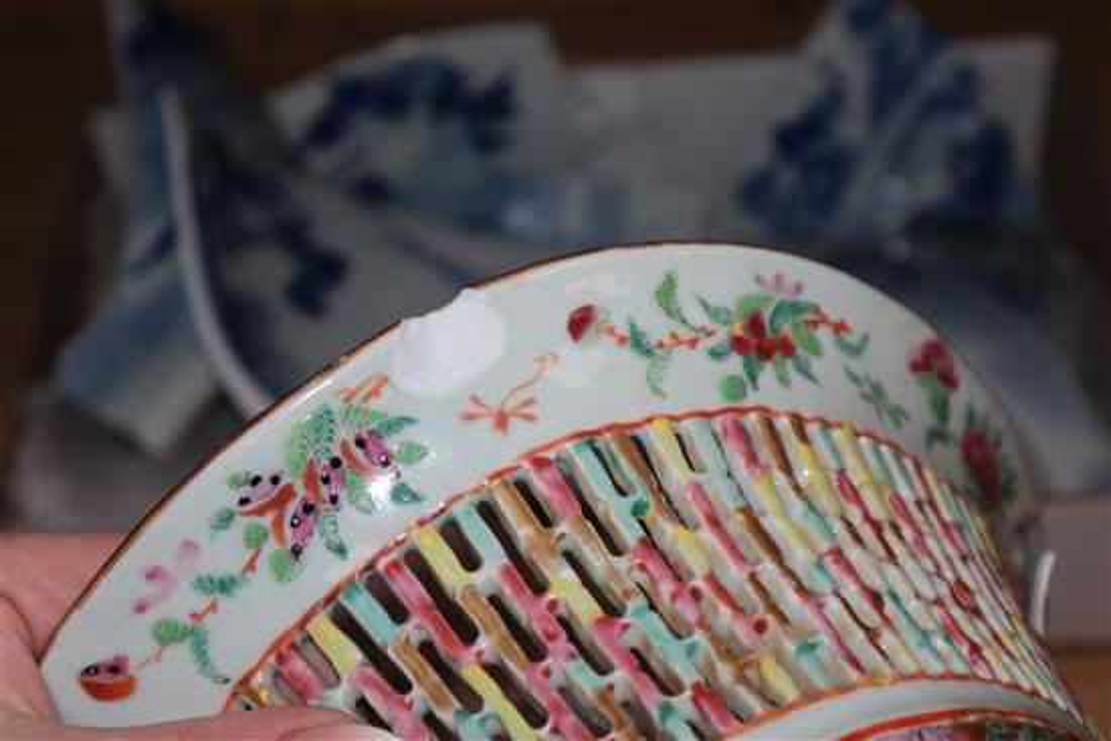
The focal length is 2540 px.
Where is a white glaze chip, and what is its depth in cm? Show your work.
Location: (447, 346)
Edge pixels: (394, 384), (499, 313)
Size in pixels = sqrt((499 - 394)**2 + (384 - 313)**2) = 127 px
True size ~ 2.0 cm
Distance = focal length * true size / size in pixels = 2540 * 2.0 / 127 = 40.0 cm
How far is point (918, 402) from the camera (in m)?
0.452
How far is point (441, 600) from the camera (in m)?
0.403
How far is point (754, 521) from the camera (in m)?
0.408
